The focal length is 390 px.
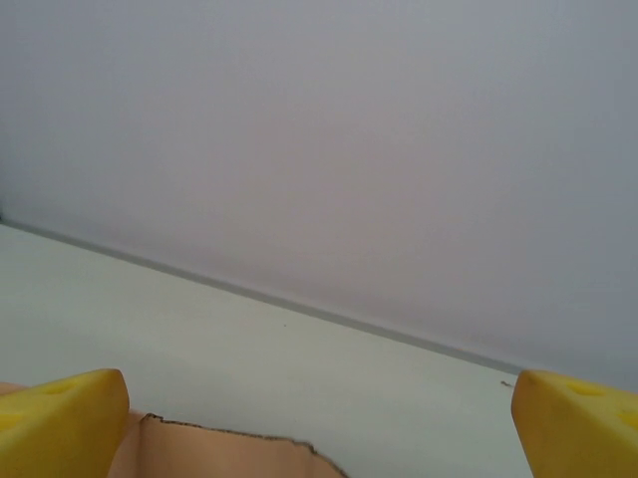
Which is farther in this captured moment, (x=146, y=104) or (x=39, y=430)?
(x=146, y=104)

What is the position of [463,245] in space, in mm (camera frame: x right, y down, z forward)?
(171, 9, 468)

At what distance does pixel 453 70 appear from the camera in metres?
0.40

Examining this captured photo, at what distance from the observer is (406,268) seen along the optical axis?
50.2 centimetres

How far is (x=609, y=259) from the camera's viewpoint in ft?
1.39

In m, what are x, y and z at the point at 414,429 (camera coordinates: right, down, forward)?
(0.086, 0.176, 0.355)

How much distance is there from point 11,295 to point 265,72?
1.321 feet

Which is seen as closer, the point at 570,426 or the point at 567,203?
the point at 570,426

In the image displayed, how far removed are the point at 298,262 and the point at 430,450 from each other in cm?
29.0

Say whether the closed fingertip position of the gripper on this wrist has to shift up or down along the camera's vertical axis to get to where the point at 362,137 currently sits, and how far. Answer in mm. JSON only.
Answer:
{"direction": "up", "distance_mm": 153}

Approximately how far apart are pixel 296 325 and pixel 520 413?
401 millimetres

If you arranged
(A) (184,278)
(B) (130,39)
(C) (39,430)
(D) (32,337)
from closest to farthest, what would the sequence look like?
(C) (39,430) → (D) (32,337) → (B) (130,39) → (A) (184,278)

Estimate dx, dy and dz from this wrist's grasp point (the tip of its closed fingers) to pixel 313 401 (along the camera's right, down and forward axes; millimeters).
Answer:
(-8, 121, 278)

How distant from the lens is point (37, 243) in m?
0.58

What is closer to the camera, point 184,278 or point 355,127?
point 355,127

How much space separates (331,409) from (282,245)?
245mm

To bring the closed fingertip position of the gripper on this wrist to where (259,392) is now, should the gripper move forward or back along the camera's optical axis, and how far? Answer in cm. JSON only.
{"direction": "forward", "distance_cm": 27.9}

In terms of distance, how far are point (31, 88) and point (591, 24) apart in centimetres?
71.0

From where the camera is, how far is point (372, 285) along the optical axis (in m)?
0.53

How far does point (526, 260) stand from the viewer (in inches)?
17.78

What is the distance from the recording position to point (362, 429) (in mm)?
348

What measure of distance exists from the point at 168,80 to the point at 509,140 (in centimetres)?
41.9

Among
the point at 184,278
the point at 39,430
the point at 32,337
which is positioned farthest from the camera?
the point at 184,278

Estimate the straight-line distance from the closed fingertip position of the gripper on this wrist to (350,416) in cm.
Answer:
29.8

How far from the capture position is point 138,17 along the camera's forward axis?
47.8 cm

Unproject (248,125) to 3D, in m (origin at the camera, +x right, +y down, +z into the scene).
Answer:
(-0.091, -0.142, 0.491)

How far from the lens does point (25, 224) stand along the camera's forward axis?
67.5 cm
